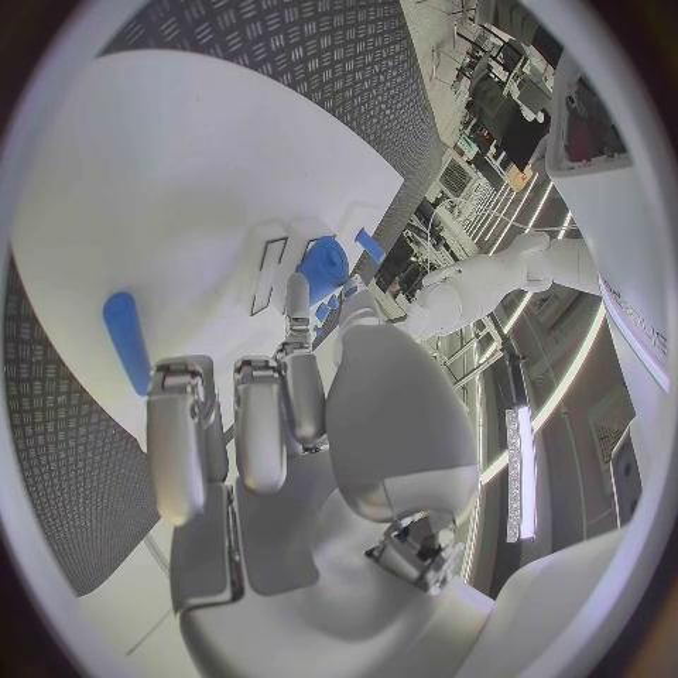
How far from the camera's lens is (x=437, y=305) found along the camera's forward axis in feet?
1.042

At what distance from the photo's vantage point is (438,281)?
32.9 cm

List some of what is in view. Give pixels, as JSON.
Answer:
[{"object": "blue bar", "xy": [127, 341]}]

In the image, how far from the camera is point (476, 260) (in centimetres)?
31.1
